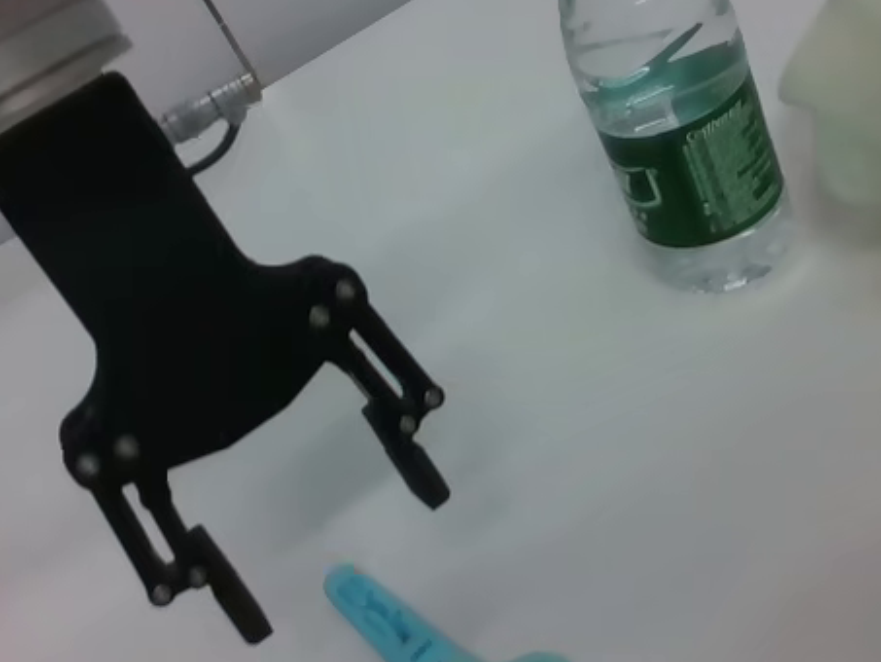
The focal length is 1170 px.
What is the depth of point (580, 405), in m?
0.449
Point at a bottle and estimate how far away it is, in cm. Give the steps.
Location: (648, 22)
Opposite edges: (577, 84), (738, 30)
Size in pixels = sqrt((738 - 577)**2 + (84 - 30)**2) = 170 px
Real size ~ 5.8 cm
Depth = focal length * real size / size in pixels = 1170 * 5.8 / 170 = 39.9 cm
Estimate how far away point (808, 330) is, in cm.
43.1
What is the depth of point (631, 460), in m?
0.418
